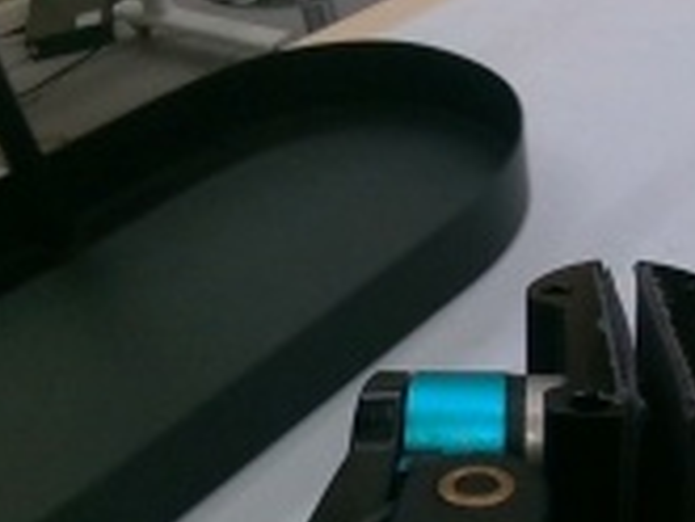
In this picture, how far from the camera is the point at (688, 56)?
395 mm.

From the camera's point of view, which is nearer: the point at (541, 242) or the point at (347, 187)?
The point at (541, 242).

Please determine whether the point at (545, 423) is closer to the camera than the point at (503, 258). Yes or no?
Yes.

Compute the norm of the vector from the point at (162, 380) to the point at (86, 486).
71 mm.

Is the point at (162, 380) or the point at (86, 486) the nearer one?
The point at (86, 486).

how far between the point at (503, 258) and the point at (541, 242)
15 mm.

Taking depth into account, what's the distance between the point at (688, 56) and the point at (545, 423)?
359 mm.

